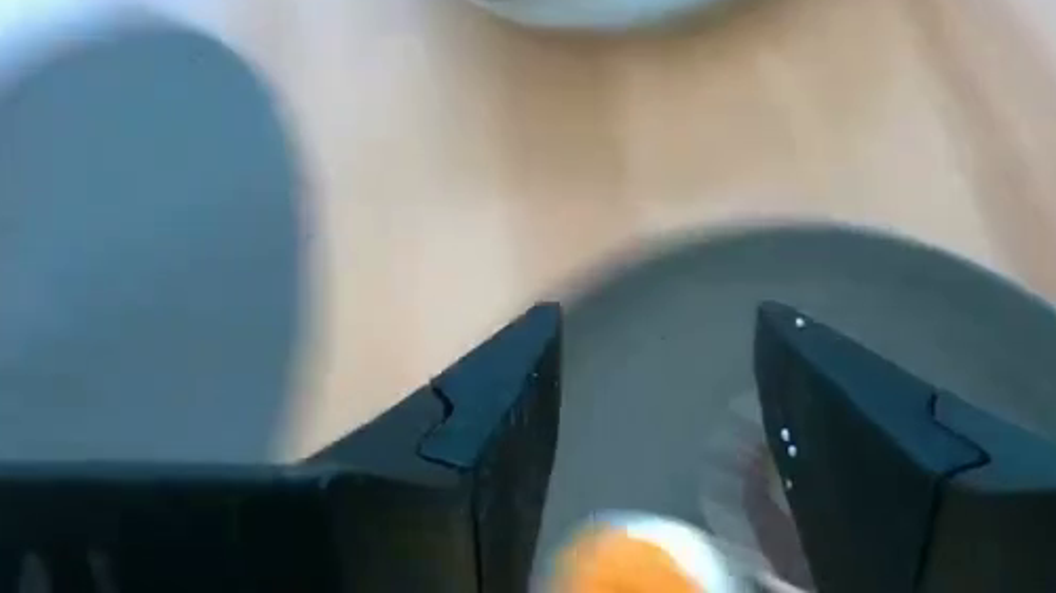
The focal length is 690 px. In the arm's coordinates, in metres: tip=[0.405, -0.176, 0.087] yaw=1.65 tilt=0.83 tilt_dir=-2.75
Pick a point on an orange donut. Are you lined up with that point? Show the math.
Orange donut: at (626, 560)
Spot straight below the gripper: (747, 422)
Error right in the image ~ -0.030 m
Error up in the image ~ -0.036 m
Image right, in the arm's axes = (cos(yaw), sin(yaw)) = (cos(1.65), sin(1.65)) = (-0.079, 0.997)
Image up, in the arm's axes = (-sin(yaw), cos(yaw)) = (-0.997, -0.079)
Move = error right * image right + error up * image up = -0.030 * (-0.079, 0.997) + (-0.036) * (-0.997, -0.079) = (0.038, -0.027) m
New position = tip + move = (0.405, -0.176) + (0.038, -0.027) = (0.443, -0.203) m
Length of the move = sqrt(0.038**2 + (-0.027)**2) = 0.047 m
Lined up (within 0.02 m)? 0.047 >= 0.02, so no
